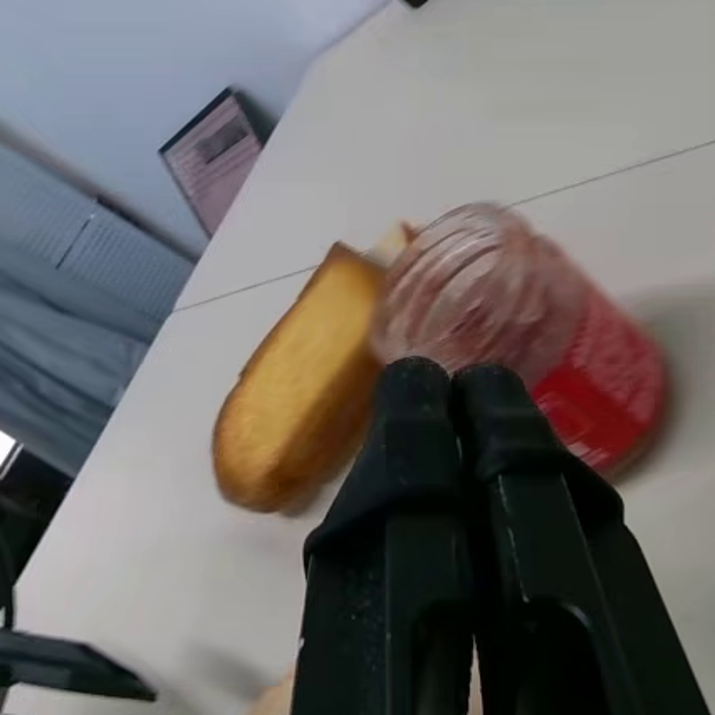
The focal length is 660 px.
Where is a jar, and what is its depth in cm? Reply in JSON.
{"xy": [480, 291], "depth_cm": 17.7}
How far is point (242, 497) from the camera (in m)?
0.330
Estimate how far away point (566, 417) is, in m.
0.187
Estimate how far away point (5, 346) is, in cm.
134.8
